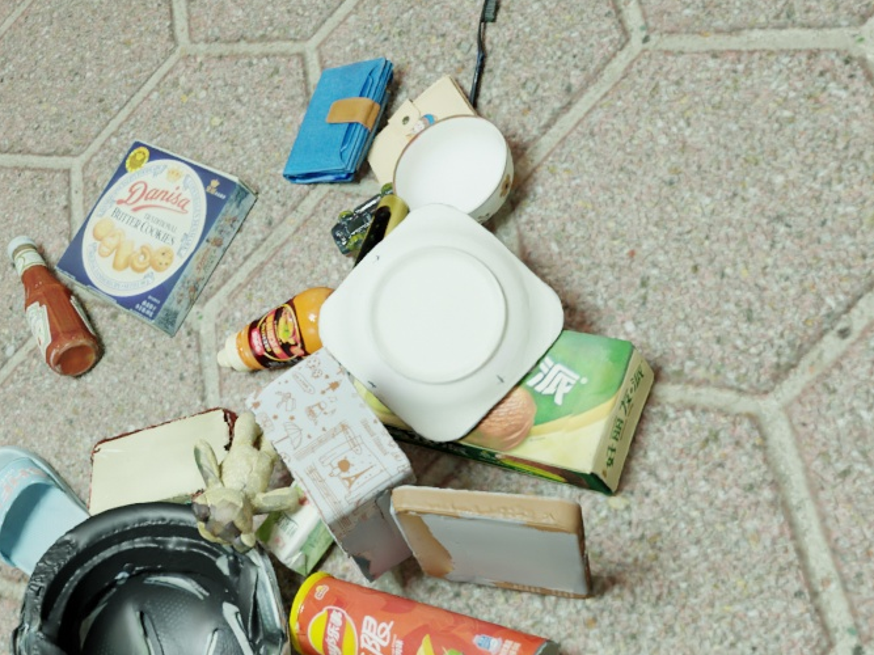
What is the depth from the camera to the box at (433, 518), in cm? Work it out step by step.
Edges: (255, 396), (584, 597)
Physical size across the view ≈ 29.4 cm
Apparent size = √((584 - 255)² + (597 - 396)²) = 386 px
Focal length ≈ 1200 px
Distance from the camera = focal length · physical size / apparent size = 1200 · 29.4 / 386 = 91.4 cm
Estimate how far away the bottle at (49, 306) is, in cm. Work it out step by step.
Edges: (13, 238), (86, 373)
Physical size across the view ≈ 17.3 cm
Apparent size = √((86 - 13)² + (373 - 238)²) = 153 px
Distance from the camera = focal length · physical size / apparent size = 1200 · 17.3 / 153 = 135.7 cm
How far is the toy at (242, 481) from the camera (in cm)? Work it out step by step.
Edges: (197, 443), (259, 541)
Physical size across the view ≈ 10.2 cm
Apparent size = √((259 - 197)² + (541 - 443)²) = 116 px
Distance from the camera = focal length · physical size / apparent size = 1200 · 10.2 / 116 = 105.5 cm
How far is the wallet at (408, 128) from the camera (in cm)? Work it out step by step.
Edges: (369, 164), (462, 89)
Physical size across the view ≈ 11.9 cm
Apparent size = √((462 - 369)² + (164 - 89)²) = 119 px
Distance from the camera = focal length · physical size / apparent size = 1200 · 11.9 / 119 = 120.0 cm
